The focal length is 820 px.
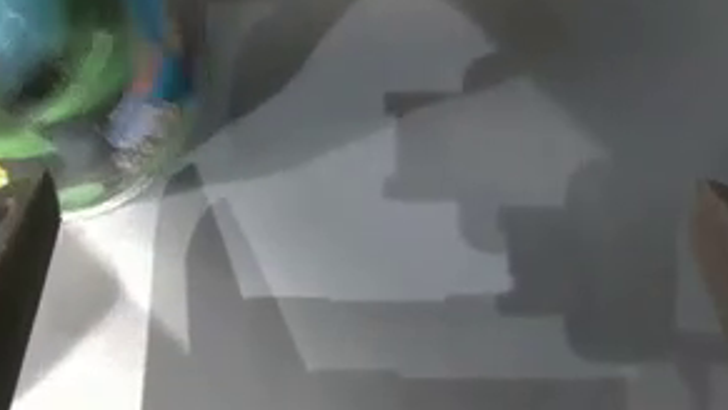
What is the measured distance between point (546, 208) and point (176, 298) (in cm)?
9.1

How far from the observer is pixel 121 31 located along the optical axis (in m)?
0.128

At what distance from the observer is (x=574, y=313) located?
0.641ft

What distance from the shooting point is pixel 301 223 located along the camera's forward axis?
0.635 feet

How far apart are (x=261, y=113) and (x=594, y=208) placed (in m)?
0.084

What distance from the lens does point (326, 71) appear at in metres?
0.203

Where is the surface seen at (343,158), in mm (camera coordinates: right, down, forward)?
(-5, -11, 198)

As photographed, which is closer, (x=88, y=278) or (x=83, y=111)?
(x=83, y=111)

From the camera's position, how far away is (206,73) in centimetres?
19.9

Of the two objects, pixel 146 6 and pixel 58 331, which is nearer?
pixel 146 6

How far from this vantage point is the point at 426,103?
0.203 meters

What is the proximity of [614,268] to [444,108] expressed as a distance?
5.6 centimetres

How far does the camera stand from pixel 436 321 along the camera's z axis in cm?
19.2

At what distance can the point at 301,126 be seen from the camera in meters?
0.199

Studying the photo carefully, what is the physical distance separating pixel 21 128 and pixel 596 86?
0.142 meters

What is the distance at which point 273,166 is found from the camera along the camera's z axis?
196mm

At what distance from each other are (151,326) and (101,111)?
0.067 metres

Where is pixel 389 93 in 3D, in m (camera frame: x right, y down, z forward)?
(0.006, -0.027, 0.203)

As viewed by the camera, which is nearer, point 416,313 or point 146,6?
point 146,6

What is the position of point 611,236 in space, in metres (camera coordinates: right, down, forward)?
(0.059, 0.008, 0.201)

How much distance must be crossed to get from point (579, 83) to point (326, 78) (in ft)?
0.207
